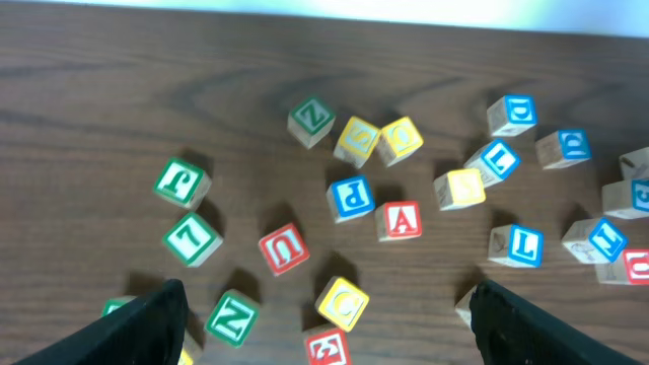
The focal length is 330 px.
Question: Is the list [the yellow cube seen at 359,137, the pale yellow-faced cube seen at 458,186] already sorted by image x from largest to smallest, with x growing rightward?
Answer: No.

Question: Looking from the camera, on which side of the pale yellow-faced cube seen at 458,186 would you find the green block seen at 230,322, right or left?
Answer: Left.

Question: For someone facing the camera, would it be right to tell them the yellow cube seen at 359,137 is on their left compared to the green block seen at 230,322?
Answer: Yes.

Question: If the screen darkens row by row starting at the top, which of the green block seen at 230,322 or the pale yellow-faced cube seen at 458,186 goes dark first?
Answer: The pale yellow-faced cube.

